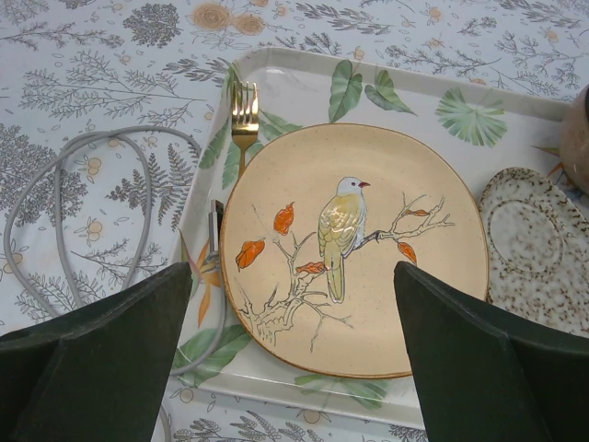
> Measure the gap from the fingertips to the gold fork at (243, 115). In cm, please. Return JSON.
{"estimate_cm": 22}
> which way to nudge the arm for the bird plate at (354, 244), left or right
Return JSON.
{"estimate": "right"}
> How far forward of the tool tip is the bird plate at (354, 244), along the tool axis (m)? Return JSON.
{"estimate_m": 0.09}
